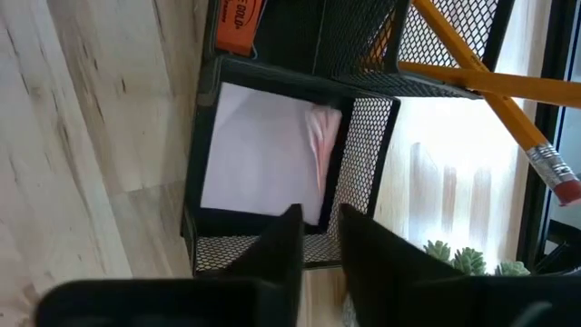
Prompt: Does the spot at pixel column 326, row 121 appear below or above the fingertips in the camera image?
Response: above

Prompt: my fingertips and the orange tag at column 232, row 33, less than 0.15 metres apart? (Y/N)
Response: Y

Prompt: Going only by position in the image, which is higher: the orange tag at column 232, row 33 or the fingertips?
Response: the orange tag at column 232, row 33

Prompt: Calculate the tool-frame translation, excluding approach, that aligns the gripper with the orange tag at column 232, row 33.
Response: left: 0.043 metres, up: 0.066 metres

